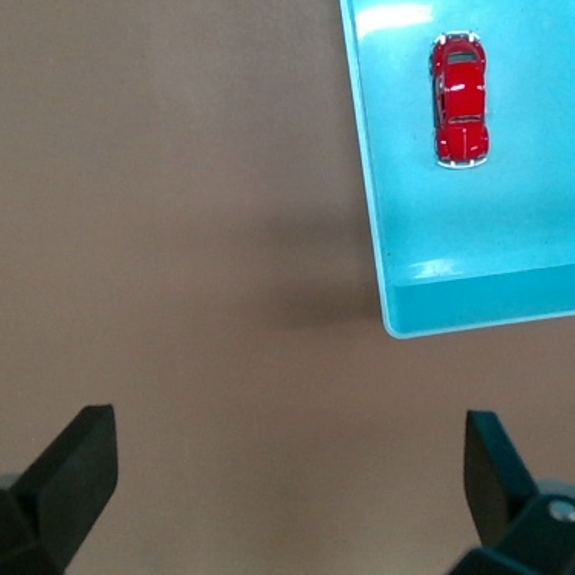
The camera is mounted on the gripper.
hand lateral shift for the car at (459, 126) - Right by 11.8 centimeters
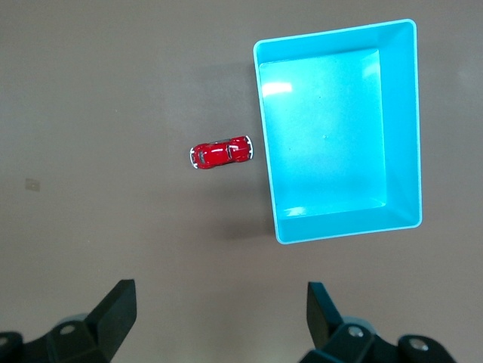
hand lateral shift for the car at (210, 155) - Left by 4.5 centimeters
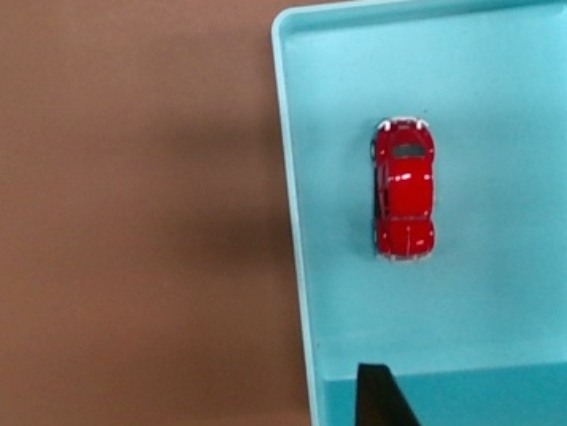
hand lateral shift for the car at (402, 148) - Right by 14.8 centimeters
